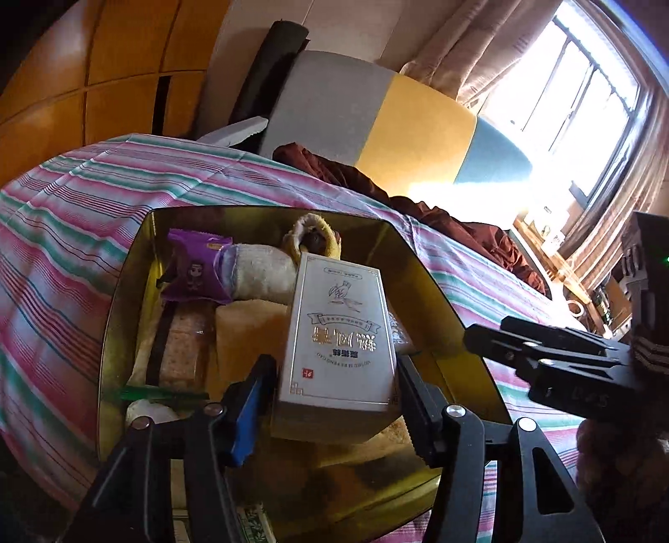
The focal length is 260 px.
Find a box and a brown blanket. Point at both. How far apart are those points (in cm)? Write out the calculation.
Box: pixel (335, 393), depth ≈ 9.4 cm
Brown blanket: pixel (488, 240), depth ≈ 62.6 cm
Difference across the image ≈ 48.2 cm
Depth difference = 62.6 - 9.4 = 53.2 cm
Distance = sqrt(difference across the image^2 + depth difference^2) = sqrt(48.2^2 + 53.2^2) = 71.8 cm
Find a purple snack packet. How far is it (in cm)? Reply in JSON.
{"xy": [198, 251], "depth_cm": 17.3}
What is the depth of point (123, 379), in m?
0.117
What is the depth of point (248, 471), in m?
0.131
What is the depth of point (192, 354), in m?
0.151
